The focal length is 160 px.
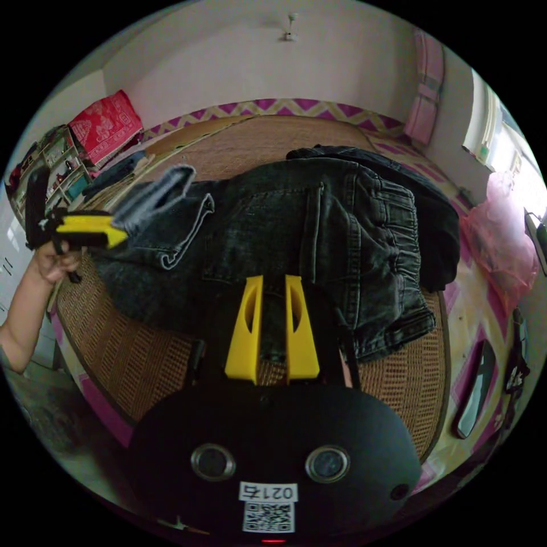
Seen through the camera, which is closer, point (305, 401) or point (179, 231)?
point (305, 401)

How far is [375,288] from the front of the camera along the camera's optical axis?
152 millimetres

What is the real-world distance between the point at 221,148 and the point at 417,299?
76.2 centimetres

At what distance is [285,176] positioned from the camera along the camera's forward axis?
9.28 inches

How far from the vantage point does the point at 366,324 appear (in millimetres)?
148

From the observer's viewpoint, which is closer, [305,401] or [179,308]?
[305,401]

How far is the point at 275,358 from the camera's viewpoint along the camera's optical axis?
152 mm

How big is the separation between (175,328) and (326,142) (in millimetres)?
805

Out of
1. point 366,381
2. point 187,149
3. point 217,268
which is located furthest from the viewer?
point 187,149

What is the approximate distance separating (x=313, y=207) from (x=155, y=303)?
24.6 centimetres

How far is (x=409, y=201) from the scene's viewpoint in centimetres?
16.6

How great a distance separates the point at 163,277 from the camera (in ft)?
0.65

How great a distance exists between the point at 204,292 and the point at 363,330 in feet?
0.61

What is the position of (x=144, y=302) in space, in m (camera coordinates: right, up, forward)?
(-0.182, -0.034, 0.180)

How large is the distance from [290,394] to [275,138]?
2.652 ft

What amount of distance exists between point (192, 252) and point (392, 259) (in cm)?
27.0

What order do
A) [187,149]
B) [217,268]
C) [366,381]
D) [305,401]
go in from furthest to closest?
[187,149], [217,268], [366,381], [305,401]

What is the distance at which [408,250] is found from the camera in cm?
16.3

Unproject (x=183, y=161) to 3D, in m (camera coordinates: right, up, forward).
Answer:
(-0.357, 0.456, 0.473)

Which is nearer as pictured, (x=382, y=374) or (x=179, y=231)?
(x=382, y=374)

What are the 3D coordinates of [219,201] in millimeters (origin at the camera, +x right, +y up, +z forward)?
(-104, 143, 274)

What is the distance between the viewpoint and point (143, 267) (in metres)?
0.20

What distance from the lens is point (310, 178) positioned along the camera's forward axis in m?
0.22
